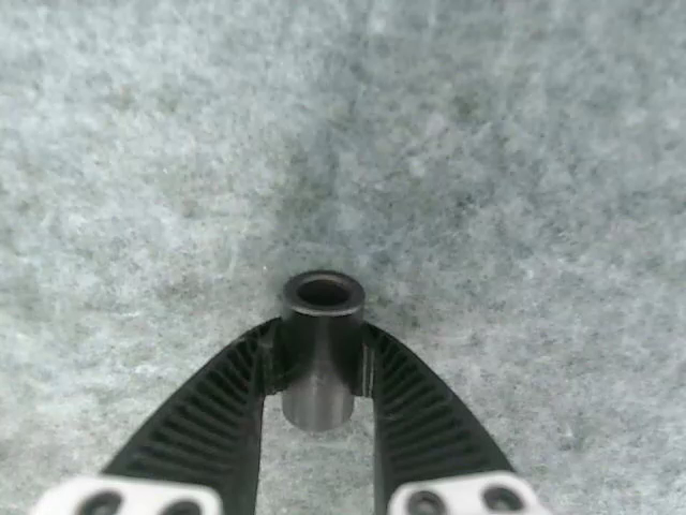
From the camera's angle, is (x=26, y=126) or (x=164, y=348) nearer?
(x=26, y=126)

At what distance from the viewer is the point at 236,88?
0.103 m

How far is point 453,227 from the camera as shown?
114mm

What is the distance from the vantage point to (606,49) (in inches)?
3.84

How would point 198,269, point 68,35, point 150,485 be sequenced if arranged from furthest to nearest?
1. point 198,269
2. point 68,35
3. point 150,485

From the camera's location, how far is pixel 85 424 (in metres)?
0.139

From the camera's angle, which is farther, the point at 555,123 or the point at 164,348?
the point at 164,348

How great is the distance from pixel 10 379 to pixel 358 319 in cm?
10.2

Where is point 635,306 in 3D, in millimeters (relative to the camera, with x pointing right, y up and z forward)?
(70, -12, 121)

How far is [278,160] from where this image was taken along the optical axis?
109mm

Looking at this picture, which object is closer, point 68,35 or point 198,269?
point 68,35

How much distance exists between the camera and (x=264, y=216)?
11.4cm

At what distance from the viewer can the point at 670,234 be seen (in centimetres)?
11.3

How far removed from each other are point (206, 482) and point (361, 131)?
0.074m

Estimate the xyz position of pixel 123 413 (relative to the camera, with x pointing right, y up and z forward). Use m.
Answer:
(-0.065, -0.044, 0.138)

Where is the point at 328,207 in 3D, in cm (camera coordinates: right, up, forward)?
(-0.6, 1.2, 11.2)

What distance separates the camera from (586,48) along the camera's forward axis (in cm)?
9.8

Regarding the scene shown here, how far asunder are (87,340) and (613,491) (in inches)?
6.26

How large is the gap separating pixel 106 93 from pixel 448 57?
0.073 meters

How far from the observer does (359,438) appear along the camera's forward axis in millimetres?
138

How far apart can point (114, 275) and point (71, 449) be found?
0.200 ft

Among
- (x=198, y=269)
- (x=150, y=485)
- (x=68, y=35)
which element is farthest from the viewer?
(x=198, y=269)

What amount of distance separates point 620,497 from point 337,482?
0.087 metres
